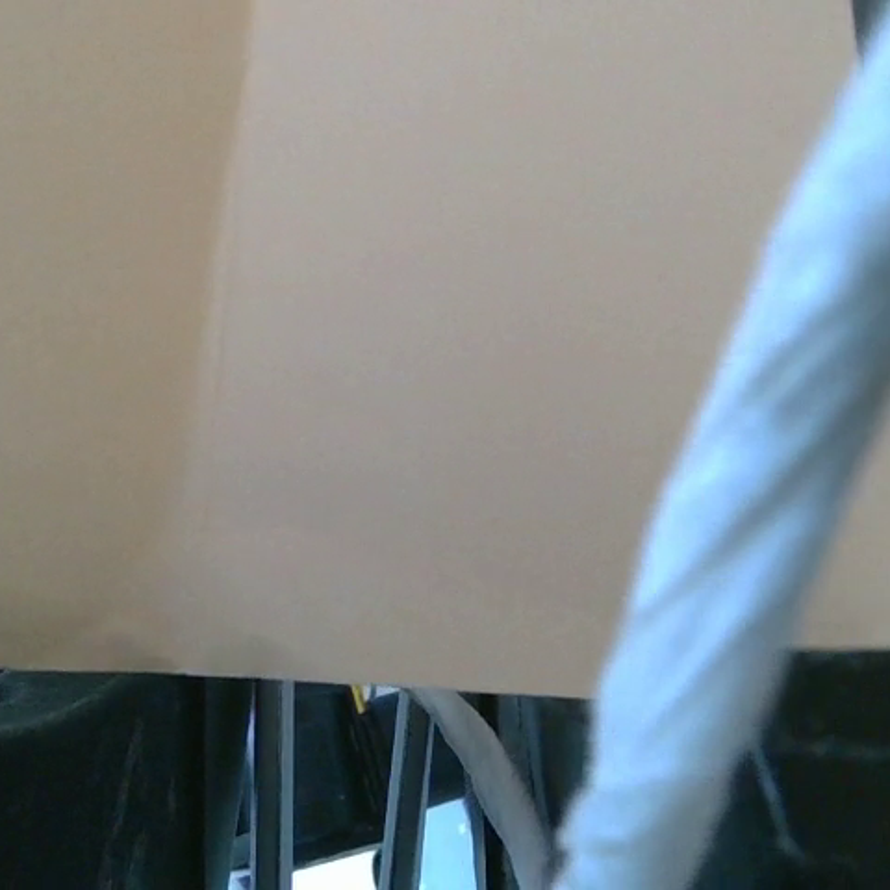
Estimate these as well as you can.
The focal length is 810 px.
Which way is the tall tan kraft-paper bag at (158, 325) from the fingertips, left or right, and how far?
Left: 1.6 cm.
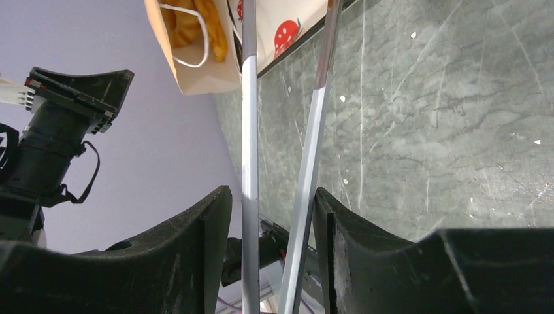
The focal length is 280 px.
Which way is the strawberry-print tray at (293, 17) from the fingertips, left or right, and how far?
Right: 1.7 cm.
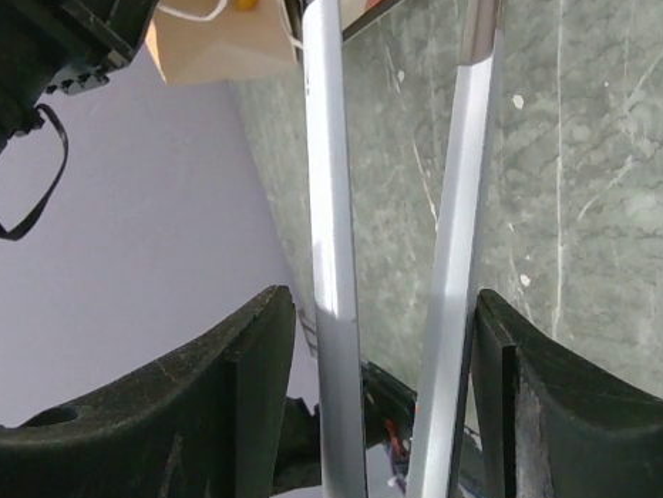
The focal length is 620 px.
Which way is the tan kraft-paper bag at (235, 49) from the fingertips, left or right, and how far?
Left: 13.1 cm.
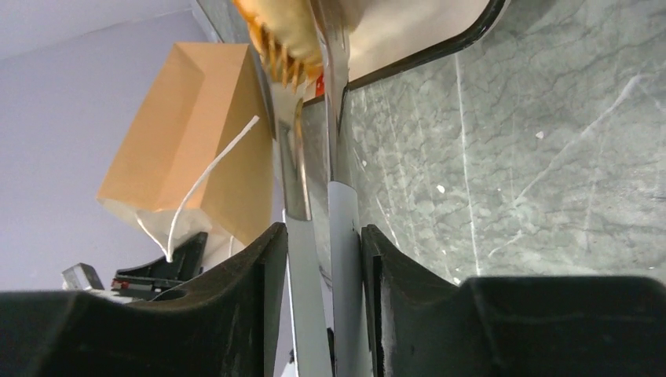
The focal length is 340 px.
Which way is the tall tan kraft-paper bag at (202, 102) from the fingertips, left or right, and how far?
Left: 17.3 cm.
